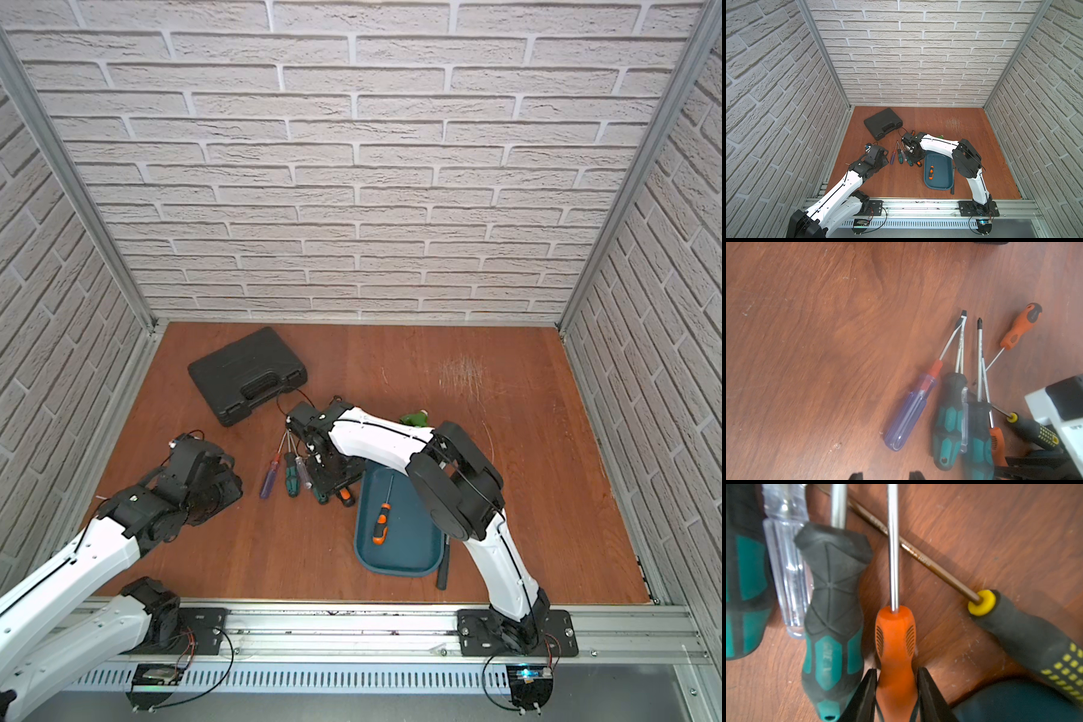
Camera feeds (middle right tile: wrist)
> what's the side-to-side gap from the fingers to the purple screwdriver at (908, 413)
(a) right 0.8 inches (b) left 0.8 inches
a
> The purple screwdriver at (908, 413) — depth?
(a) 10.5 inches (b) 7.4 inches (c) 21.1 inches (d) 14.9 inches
b
